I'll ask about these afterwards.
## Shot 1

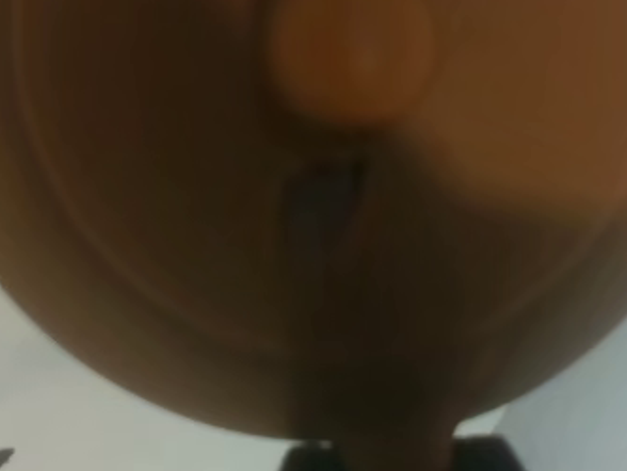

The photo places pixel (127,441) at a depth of 12.7 in.
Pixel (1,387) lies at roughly 10.7 in from the camera.
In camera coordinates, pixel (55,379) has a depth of 11.2 in.
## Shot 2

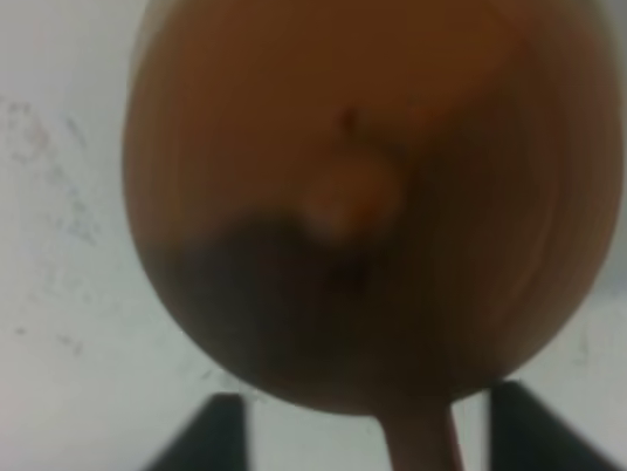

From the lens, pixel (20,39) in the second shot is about 6.7 in away.
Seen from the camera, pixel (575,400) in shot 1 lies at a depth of 21.1 in.
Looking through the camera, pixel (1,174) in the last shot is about 7.1 in away.
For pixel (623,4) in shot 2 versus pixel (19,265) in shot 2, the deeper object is pixel (19,265) in shot 2.
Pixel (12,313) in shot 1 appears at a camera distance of 10.1 in.
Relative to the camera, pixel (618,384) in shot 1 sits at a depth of 20.4 in.
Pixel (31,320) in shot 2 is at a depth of 7.5 in.
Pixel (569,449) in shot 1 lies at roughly 21.3 in from the camera.
